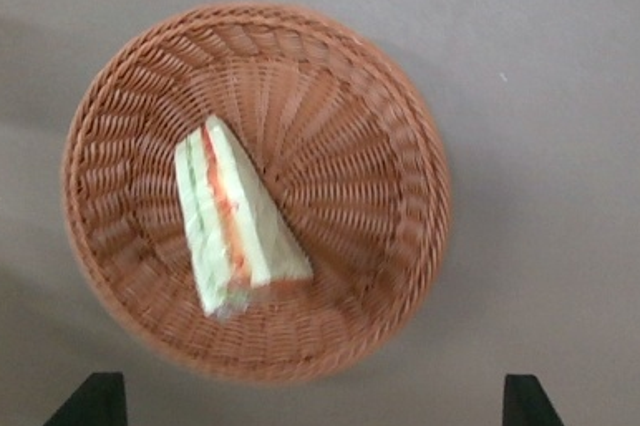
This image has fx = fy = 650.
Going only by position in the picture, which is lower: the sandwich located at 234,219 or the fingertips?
the fingertips
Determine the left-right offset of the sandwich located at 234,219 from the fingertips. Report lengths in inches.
3.0 in to the left
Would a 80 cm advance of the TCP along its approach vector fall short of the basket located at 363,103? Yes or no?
no
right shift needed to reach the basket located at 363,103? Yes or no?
yes
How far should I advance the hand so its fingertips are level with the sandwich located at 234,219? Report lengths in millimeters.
275 mm
